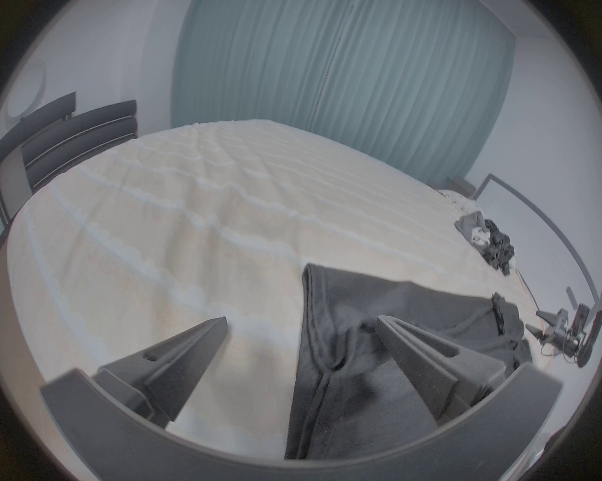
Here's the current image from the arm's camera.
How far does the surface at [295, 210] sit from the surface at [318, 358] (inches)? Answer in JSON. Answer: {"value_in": 7.1}
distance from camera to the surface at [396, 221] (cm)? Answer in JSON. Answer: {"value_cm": 31.4}
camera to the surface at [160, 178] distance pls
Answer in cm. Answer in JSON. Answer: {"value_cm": 19.5}
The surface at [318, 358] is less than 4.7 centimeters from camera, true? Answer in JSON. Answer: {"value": false}
